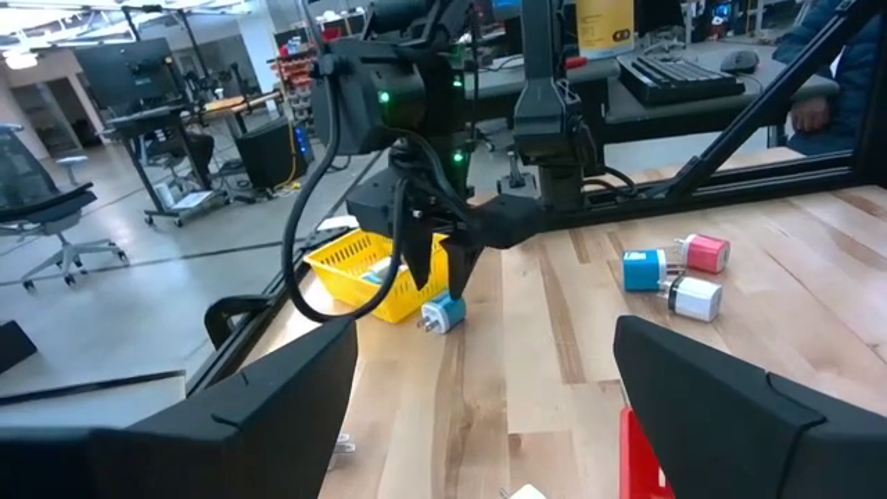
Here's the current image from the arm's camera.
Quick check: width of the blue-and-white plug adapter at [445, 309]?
Something like 0.043 metres.
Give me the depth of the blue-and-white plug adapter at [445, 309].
Estimated at 0.428 metres.
